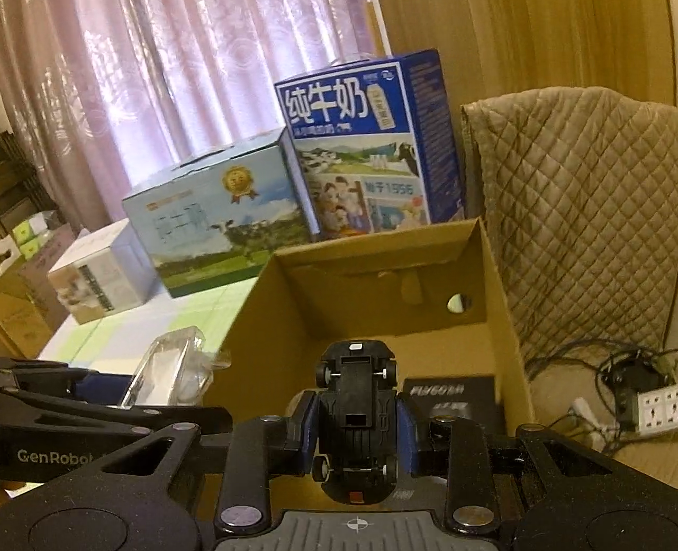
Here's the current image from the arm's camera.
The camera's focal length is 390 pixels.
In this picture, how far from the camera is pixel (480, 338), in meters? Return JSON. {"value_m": 0.404}
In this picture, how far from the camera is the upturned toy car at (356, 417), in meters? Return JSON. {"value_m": 0.129}
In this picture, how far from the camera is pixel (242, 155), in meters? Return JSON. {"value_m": 0.533}
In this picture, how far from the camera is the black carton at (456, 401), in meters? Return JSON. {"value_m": 0.294}
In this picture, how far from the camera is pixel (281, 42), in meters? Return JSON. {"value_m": 1.255}
